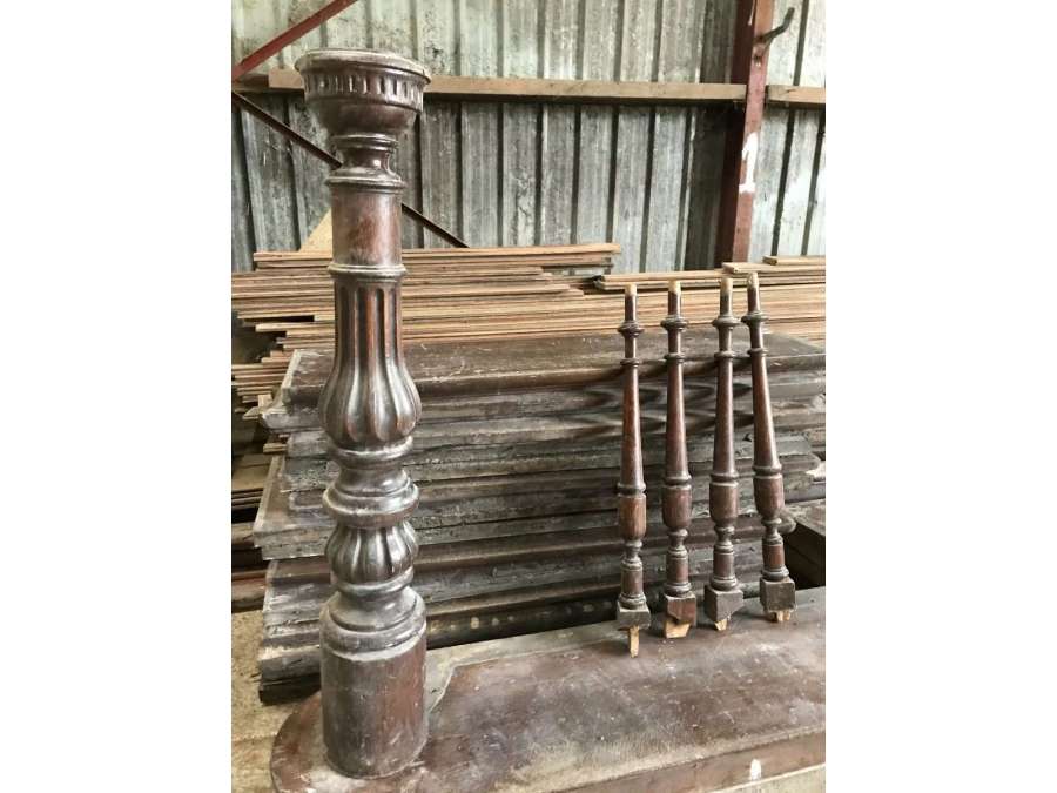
the newel post base block @ 376,704_width (m): 0.16
depth reading for the newel post base block @ 376,704 (m): 1.38
the newel post base block @ 376,704 estimated length (m): 0.30
